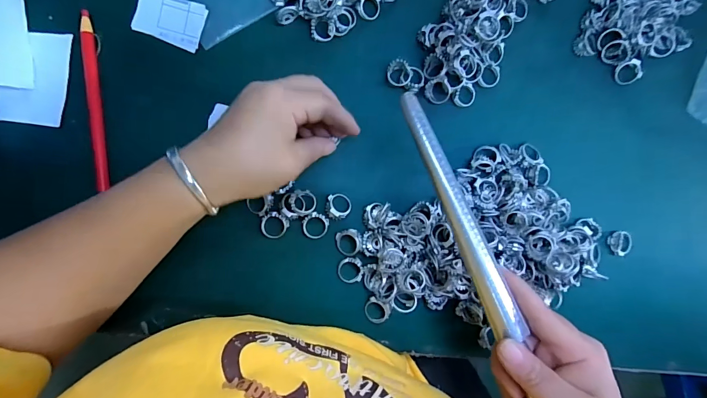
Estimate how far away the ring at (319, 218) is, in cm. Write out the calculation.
Edges: (301, 224), (329, 224)
Real span: about 2.3 cm
Span in the image = 329 - 301 = 28 px
Focal length: about 360 px
Depth = focal length * real span / span in the image = 360 * 2.3 / 28 = 29.6 cm
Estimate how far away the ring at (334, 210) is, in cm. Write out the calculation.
Edges: (338, 193), (338, 219)
Real span: about 2.2 cm
Span in the image = 219 - 193 = 26 px
Depth = focal length * real span / span in the image = 360 * 2.2 / 26 = 30.5 cm
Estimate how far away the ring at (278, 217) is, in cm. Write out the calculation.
Edges: (260, 225), (289, 225)
Real span: about 2.5 cm
Span in the image = 289 - 260 = 29 px
Depth = focal length * real span / span in the image = 360 * 2.5 / 29 = 31.0 cm
